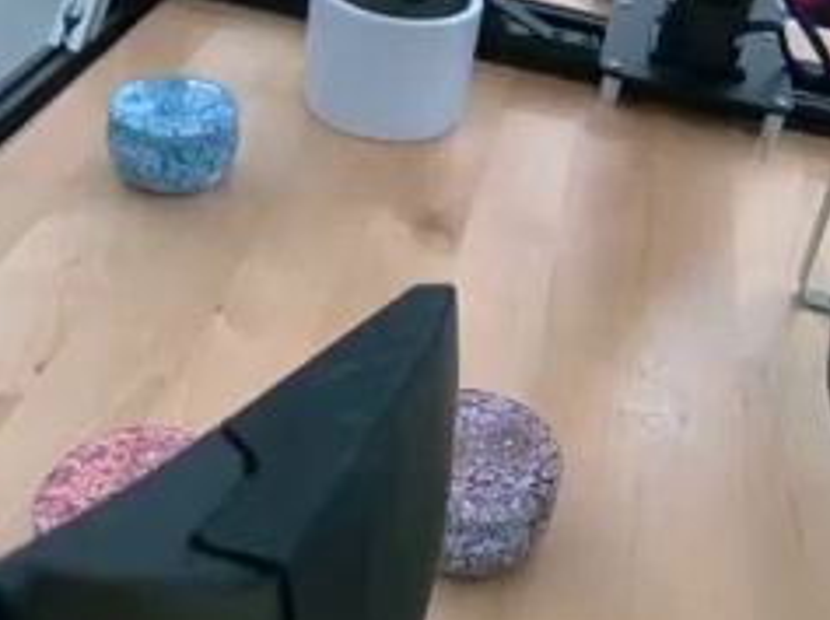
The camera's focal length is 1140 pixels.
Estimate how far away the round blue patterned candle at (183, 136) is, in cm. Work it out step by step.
Physical size ≈ 5.8 cm
Edges: (110, 136), (236, 136)
Size in the image = 236 - 110 = 126 px
Depth = focal length · physical size / size in the image = 1140 · 5.8 / 126 = 52.5 cm
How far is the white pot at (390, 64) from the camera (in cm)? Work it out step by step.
Physical size ≈ 8.8 cm
Edges: (311, 38), (470, 63)
Size in the image = √((470 - 311)² + (63 - 38)²) = 161 px
Depth = focal length · physical size / size in the image = 1140 · 8.8 / 161 = 62.3 cm
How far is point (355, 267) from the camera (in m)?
0.532
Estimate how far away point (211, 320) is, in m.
0.483
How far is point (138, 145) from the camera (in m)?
0.533
